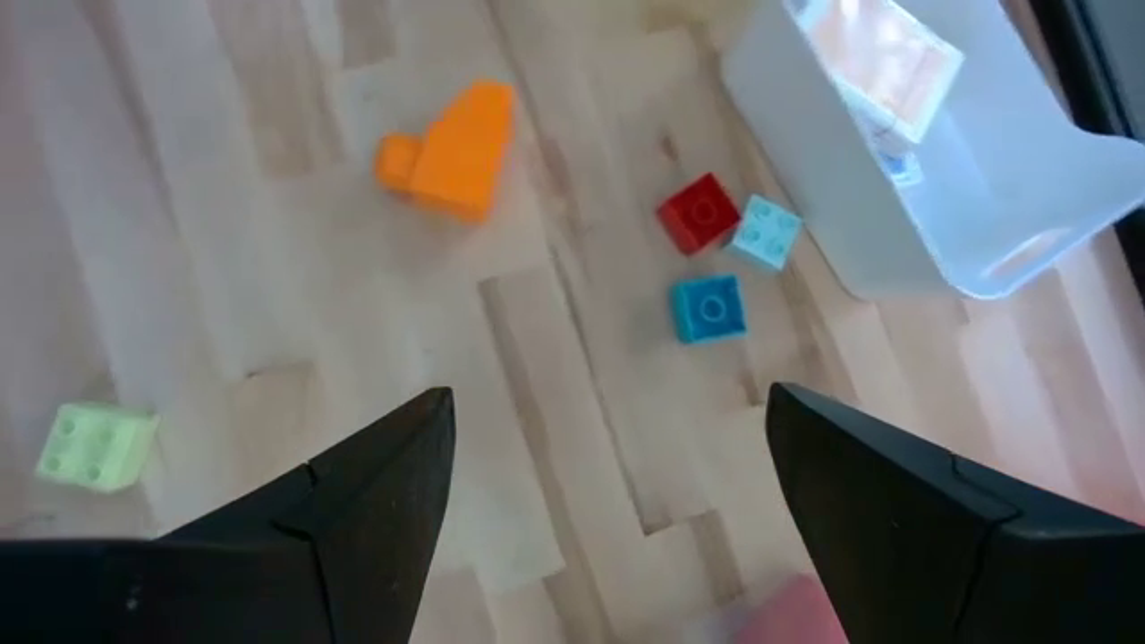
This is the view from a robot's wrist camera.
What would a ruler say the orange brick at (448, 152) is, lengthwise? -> 6.7 centimetres.
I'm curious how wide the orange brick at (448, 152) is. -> 3.8 centimetres.
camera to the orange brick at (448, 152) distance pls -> 28.0 centimetres.
